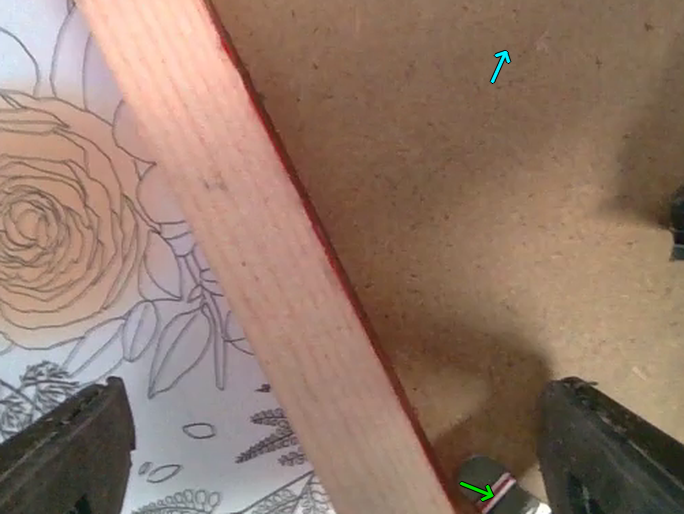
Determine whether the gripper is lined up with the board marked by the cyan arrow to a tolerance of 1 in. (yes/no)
no
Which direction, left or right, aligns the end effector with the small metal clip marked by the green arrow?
Pretty sure it's right.
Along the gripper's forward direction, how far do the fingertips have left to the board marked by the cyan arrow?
0.8 in in the pointing direction.
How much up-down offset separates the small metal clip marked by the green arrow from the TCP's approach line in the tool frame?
Around 0.6 in down, I think.
